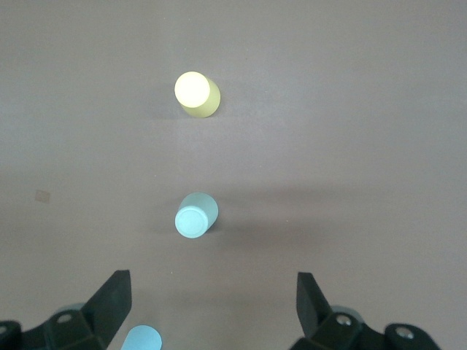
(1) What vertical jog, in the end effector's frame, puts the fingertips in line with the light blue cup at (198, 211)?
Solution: 3.4 cm down
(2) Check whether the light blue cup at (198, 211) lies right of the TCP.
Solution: no
